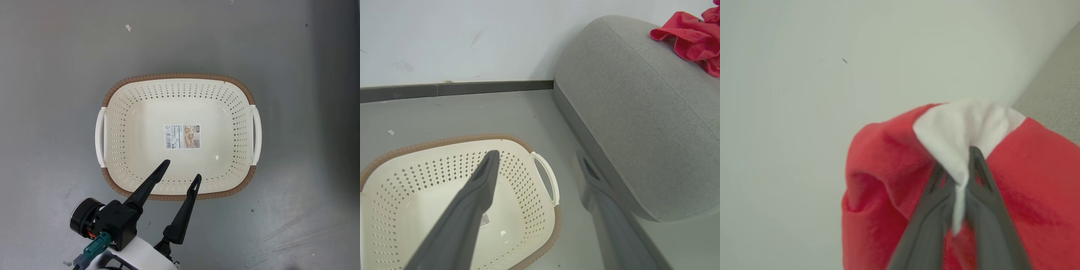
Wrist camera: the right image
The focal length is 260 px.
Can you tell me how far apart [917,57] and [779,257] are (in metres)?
0.333

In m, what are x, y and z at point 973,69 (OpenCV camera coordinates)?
(0.133, -0.120, 0.463)

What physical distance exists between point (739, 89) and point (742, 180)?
0.099m

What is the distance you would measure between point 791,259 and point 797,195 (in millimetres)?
85

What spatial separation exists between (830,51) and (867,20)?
0.069 meters

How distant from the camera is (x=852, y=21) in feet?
1.170

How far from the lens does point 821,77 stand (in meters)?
0.344

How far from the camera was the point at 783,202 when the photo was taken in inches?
13.31

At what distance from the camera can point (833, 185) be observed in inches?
14.43

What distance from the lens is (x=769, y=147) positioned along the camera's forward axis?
32.4 cm

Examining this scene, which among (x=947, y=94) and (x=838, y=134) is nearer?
(x=838, y=134)

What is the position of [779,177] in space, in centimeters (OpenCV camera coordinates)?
(-14.1, 5.0, 33.2)

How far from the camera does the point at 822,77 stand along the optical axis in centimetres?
34.5

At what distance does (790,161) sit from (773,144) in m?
0.027

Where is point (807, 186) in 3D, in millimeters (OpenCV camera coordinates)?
(-115, 66, 351)

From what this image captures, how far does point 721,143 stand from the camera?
0.983ft

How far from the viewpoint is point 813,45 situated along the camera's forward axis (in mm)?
334

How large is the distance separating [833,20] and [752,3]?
8.4 centimetres

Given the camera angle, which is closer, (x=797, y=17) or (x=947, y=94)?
(x=797, y=17)

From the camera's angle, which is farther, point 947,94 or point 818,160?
point 947,94

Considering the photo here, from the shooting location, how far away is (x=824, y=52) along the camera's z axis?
34.2 cm
